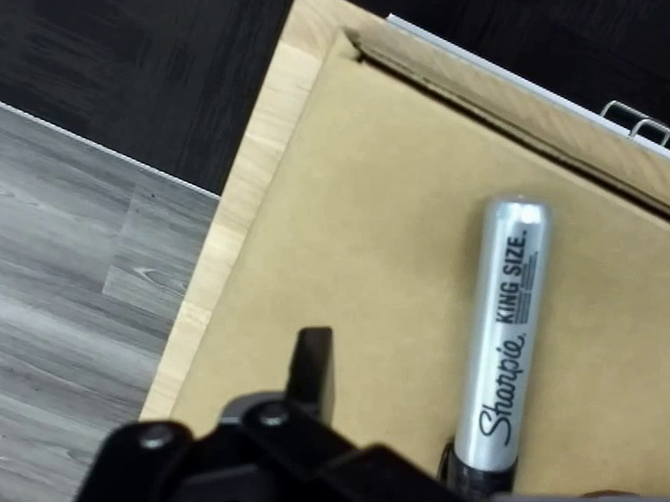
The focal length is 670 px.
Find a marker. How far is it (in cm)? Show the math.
Pixel: (477, 471)
Opposite edges: (471, 344), (531, 354)
Size in pixels = sqrt((531 - 471)^2 + (354 - 344)^2) = 61 px
Real size: about 1.9 cm
Distance from the camera = focal length * real size / size in pixels = 670 * 1.9 / 61 = 20.9 cm
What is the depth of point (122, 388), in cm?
130.5
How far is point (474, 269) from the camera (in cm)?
21.8
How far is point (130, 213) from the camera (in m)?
1.170
